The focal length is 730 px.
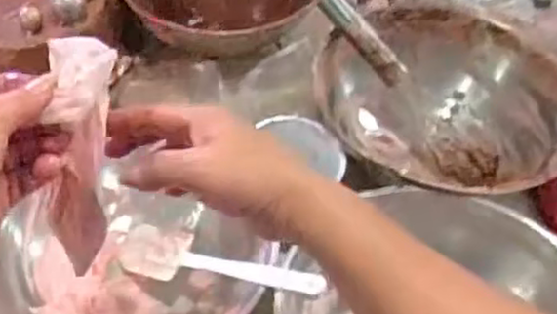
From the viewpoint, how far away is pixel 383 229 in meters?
0.375

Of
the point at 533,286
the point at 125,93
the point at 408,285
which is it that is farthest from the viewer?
the point at 125,93

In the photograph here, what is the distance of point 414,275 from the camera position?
36.2cm

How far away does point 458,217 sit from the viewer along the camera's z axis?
2.016 feet

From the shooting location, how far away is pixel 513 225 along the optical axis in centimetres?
60.9

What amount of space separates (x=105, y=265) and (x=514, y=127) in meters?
0.425

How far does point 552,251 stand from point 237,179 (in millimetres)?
312

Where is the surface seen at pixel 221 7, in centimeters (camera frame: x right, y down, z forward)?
(-6.8, -17.9, 86.7)

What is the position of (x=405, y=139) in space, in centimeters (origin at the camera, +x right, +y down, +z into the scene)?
(12.6, -1.8, 76.5)

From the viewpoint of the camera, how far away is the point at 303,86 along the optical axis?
738 mm

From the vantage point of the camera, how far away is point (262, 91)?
74.9 cm

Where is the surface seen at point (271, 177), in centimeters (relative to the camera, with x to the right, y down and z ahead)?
(-0.4, 1.1, 38.9)

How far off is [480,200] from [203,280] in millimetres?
242

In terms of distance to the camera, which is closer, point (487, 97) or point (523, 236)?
point (523, 236)

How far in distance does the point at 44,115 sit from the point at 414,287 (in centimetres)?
20.7

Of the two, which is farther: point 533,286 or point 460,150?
point 460,150

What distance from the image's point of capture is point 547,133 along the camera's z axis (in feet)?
2.416

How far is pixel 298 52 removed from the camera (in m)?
0.717

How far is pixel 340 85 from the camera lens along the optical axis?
29.14 inches

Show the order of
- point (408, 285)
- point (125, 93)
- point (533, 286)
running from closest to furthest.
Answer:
point (408, 285) < point (533, 286) < point (125, 93)

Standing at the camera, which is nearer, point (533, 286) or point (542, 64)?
point (533, 286)

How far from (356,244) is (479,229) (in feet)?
0.870

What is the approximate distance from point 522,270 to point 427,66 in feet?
0.900
